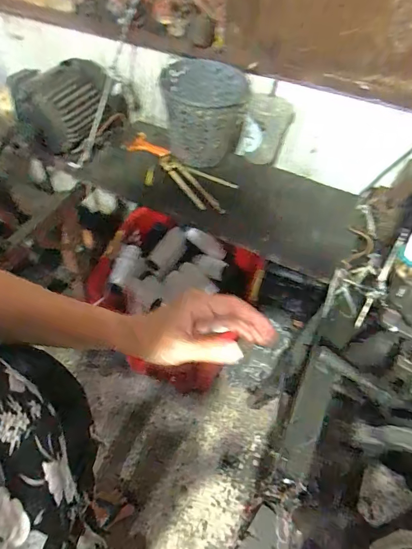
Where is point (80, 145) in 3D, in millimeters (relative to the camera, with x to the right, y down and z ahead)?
(-305, -312, 938)

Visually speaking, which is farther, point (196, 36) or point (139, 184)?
point (196, 36)

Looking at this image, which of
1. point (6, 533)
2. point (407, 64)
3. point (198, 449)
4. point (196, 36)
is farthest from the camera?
point (198, 449)

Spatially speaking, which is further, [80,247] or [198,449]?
[198,449]

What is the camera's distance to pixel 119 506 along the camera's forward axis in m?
1.148

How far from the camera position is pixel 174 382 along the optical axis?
136.5 centimetres

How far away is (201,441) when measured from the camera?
4.212ft

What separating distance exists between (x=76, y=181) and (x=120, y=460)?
87.2cm

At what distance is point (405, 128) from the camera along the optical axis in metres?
0.906

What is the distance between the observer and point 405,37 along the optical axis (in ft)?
2.399

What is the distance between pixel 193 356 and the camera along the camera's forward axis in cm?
33.5

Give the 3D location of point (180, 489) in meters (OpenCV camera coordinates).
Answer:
(-0.077, 0.664, 1.198)

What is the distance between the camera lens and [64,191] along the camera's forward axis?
0.963 metres

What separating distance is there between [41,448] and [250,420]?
1.154m

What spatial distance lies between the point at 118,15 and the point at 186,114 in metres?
0.342

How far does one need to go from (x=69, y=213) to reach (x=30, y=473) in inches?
31.02

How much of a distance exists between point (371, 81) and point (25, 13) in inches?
33.99

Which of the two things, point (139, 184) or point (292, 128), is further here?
point (292, 128)

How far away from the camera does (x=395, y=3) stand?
69.2cm

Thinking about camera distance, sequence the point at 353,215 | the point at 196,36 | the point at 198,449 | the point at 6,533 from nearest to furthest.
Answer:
the point at 6,533 → the point at 353,215 → the point at 196,36 → the point at 198,449

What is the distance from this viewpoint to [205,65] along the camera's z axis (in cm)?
90.9

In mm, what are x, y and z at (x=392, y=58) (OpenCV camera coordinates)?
(374, -433, 777)

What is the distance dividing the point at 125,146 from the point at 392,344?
29.57 inches
